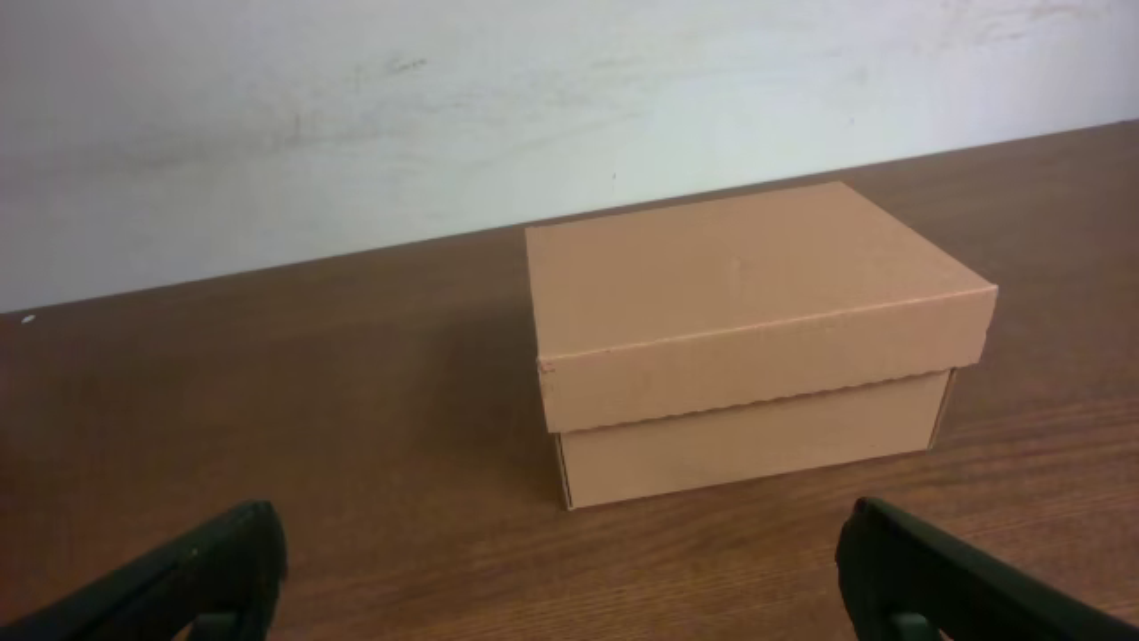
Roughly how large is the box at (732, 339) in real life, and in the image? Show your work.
True size ≈ 19.5 cm
Edge pixels: (538, 370), (993, 298)
Apparent size = √((993 - 538)² + (370 - 298)²) = 461 px
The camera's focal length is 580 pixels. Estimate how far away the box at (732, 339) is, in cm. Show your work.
Depth = focal length × true size / apparent size = 580 × 19.5 / 461 = 24.5 cm
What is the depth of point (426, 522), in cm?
30.2
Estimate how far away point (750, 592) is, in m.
0.250
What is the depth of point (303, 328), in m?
0.488
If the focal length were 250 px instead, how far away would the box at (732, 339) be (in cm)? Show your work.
Depth = focal length × true size / apparent size = 250 × 19.5 / 461 = 10.6 cm
